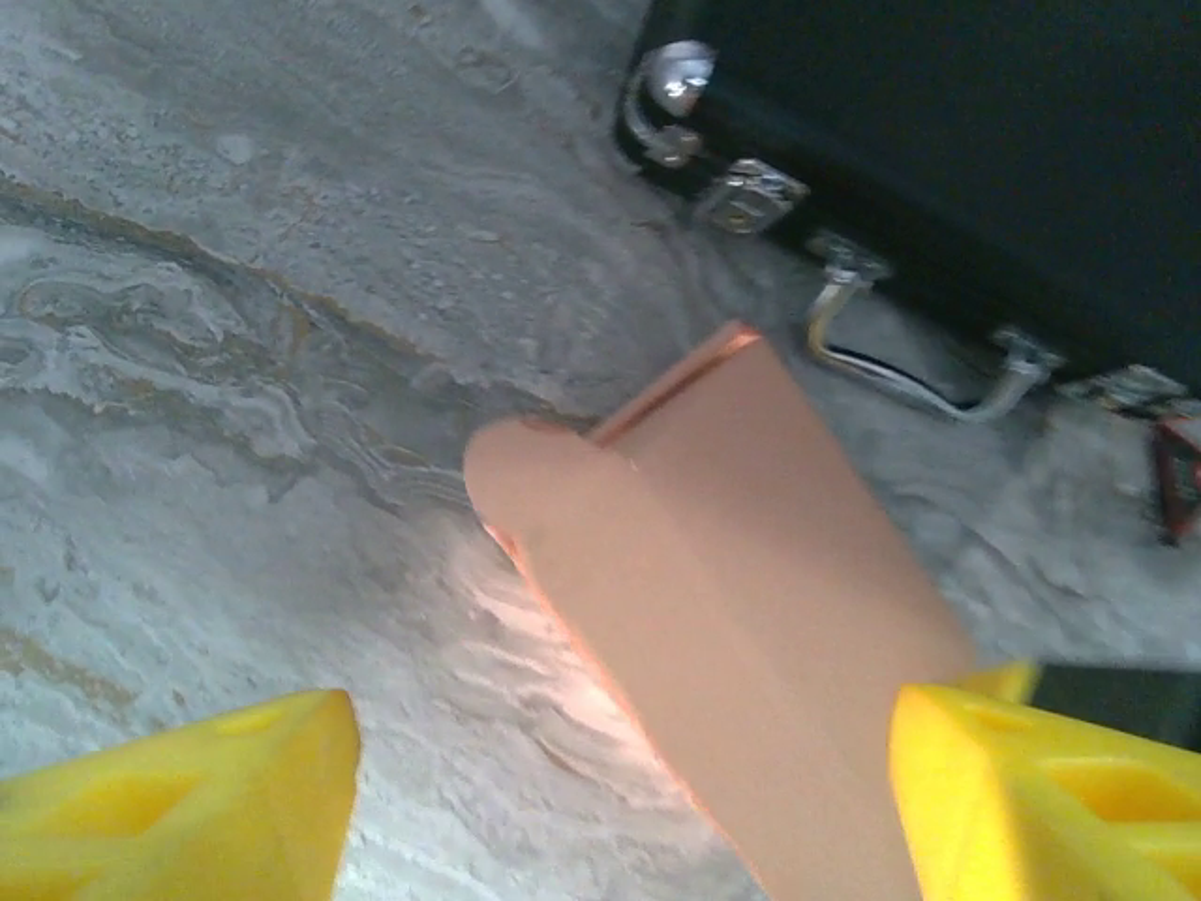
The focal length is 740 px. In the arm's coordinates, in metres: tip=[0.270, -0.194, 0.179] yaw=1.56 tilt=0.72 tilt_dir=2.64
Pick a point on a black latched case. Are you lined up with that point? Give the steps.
Black latched case: at (989, 160)
Where the gripper would land if lowered vertically: (430, 638)
Offset right in the picture: about 0.183 m
Offset up in the picture: about 0.171 m
Picture right, in the arm's axes = (cos(yaw), sin(yaw)) = (cos(1.56), sin(1.56)) = (0.011, 1.000)
Picture up, in the arm's axes = (-sin(yaw), cos(yaw)) = (-1.000, 0.011)
Move = offset right * picture right + offset up * picture up = 0.183 * (0.011, 1.000) + 0.171 * (-1.000, 0.011) = (-0.169, 0.185) m
Target = tip + move = (0.270, -0.194) + (-0.169, 0.185) = (0.101, -0.009) m
Length of the move = sqrt((-0.169)^2 + 0.185^2) = 0.251 m
Lined up (within 0.02 m)? 0.251 >= 0.02, so no
